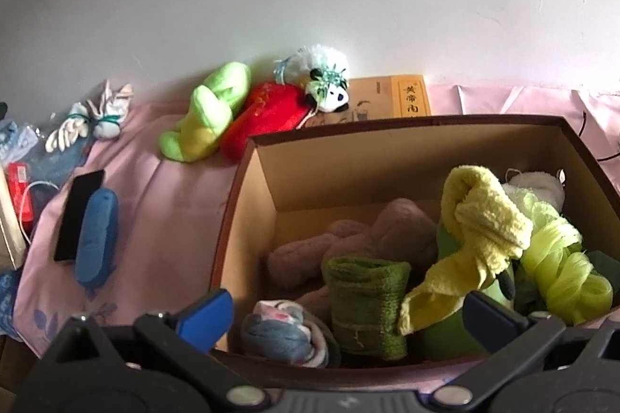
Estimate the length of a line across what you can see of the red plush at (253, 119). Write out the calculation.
Physical size ≈ 13.5 cm
Edges: (221, 138), (303, 91)
Size in pixels = √((303 − 221)² + (138 − 91)²) = 95 px
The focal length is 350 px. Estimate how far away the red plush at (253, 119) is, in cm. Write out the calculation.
Depth = focal length × physical size / size in pixels = 350 × 13.5 / 95 = 49.7 cm
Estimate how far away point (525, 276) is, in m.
0.24
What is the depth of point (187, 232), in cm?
40.5
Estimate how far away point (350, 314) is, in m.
0.25
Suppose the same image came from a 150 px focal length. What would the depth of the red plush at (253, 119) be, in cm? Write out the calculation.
Depth = focal length × physical size / size in pixels = 150 × 13.5 / 95 = 21.3 cm
